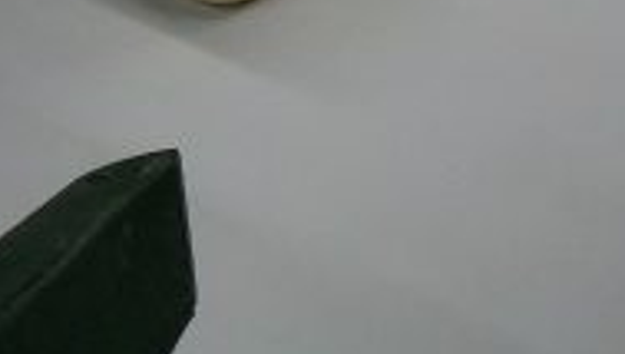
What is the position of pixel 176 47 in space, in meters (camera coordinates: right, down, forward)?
(-0.053, -0.053, 0.305)

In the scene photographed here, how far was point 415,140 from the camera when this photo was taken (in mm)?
252

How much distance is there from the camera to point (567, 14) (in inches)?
11.31

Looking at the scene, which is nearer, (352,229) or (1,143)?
(352,229)

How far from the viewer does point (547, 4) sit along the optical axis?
29.4 centimetres

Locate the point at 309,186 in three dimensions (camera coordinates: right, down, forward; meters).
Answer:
(0.000, 0.003, 0.244)

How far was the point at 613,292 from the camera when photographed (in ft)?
0.653

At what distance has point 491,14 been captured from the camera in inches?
11.57

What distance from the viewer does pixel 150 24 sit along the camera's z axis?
318 mm

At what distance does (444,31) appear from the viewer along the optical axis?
0.951 ft

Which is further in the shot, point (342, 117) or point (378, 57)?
point (378, 57)

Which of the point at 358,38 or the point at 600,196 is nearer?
the point at 600,196

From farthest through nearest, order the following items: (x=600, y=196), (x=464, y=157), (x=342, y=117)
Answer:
(x=342, y=117), (x=464, y=157), (x=600, y=196)

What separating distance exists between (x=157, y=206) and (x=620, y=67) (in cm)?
22.4

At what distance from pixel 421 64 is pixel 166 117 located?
0.097 meters

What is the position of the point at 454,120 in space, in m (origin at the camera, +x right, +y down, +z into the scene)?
(0.052, -0.020, 0.255)

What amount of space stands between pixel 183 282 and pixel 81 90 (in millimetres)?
216

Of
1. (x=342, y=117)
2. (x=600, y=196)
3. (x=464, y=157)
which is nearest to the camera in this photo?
(x=600, y=196)

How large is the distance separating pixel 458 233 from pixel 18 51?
201mm

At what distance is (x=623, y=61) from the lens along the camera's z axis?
26.3cm

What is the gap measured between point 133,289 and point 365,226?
15.0 centimetres

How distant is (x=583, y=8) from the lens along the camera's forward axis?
288 millimetres

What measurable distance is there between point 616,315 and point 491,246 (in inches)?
1.67
